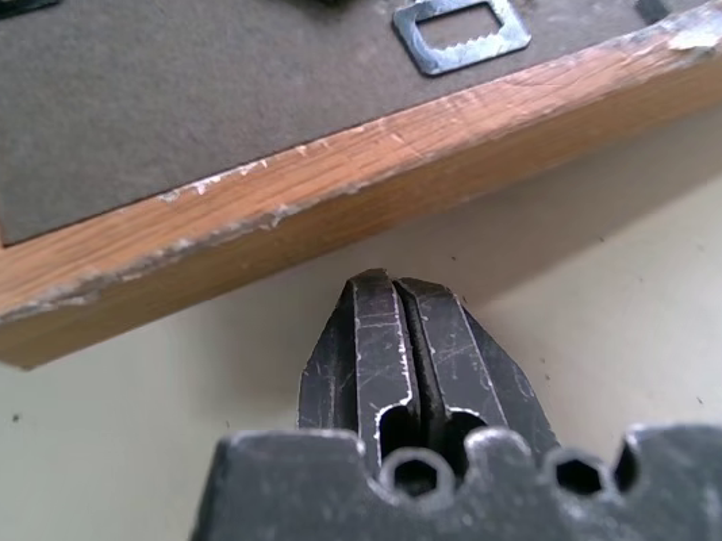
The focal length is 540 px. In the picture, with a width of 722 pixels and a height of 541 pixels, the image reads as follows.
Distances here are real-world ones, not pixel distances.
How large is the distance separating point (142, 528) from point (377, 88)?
0.09m

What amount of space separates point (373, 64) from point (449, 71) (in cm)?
1.3

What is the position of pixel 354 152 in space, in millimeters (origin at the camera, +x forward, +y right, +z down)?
(82, -1, -18)

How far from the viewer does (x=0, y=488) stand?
0.10 metres

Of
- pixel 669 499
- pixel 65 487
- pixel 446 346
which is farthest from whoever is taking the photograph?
pixel 65 487

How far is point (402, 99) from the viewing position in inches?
3.40

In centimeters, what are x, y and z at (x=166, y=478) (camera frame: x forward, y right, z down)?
(10.1, -3.7, 4.0)

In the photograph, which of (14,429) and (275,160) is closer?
(275,160)

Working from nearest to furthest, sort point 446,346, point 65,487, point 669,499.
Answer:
point 669,499, point 446,346, point 65,487

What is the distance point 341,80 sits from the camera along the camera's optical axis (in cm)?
8.7

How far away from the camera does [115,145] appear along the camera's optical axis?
0.263 feet

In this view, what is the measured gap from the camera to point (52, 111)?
8.1 centimetres

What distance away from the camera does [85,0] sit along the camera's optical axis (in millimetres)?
89

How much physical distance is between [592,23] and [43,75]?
0.305 ft

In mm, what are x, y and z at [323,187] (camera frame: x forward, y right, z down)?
(79, -5, -12)

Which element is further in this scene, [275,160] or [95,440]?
[95,440]

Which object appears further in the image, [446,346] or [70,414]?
[70,414]

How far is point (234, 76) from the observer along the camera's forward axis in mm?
86

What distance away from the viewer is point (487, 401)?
6.5 centimetres

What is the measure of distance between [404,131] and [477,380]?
1.57 inches

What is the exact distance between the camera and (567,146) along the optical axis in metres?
0.10

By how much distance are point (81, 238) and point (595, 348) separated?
0.316 ft

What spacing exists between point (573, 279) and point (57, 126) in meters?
0.10
